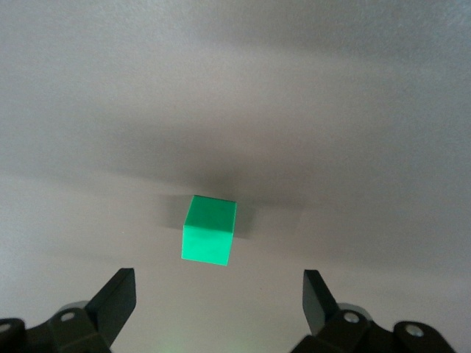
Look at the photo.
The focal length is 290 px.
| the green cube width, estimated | 3.5 cm |
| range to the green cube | 20.0 cm |
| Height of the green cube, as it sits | 3.3 cm |
